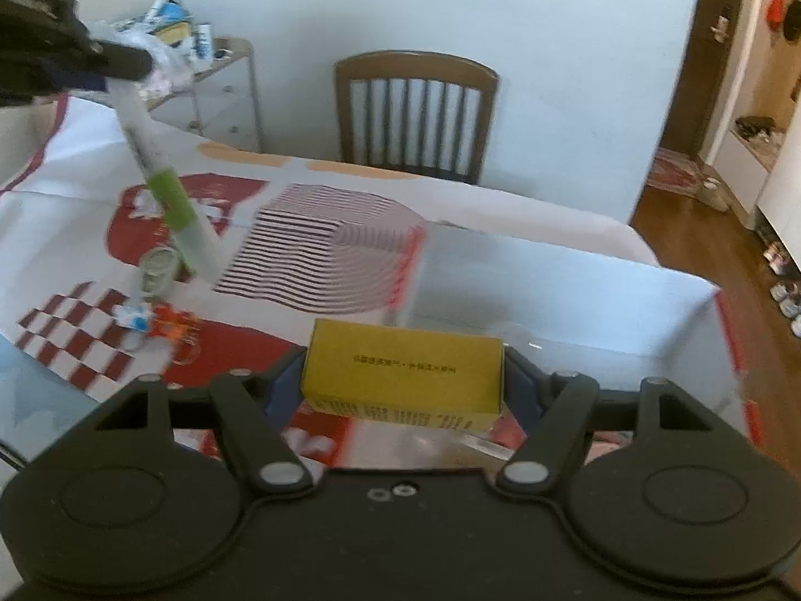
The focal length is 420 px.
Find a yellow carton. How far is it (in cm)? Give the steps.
Position in the image: (421, 378)
Endpoints: (305, 365), (502, 386)
Span in pixels = sqrt((502 - 305)^2 + (386 - 365)^2) = 198 px
Real span ≈ 5.8 cm
Depth = focal length * real span / span in pixels = 420 * 5.8 / 198 = 12.3 cm
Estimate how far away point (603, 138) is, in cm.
111.9
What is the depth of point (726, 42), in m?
1.870
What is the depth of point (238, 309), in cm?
39.7
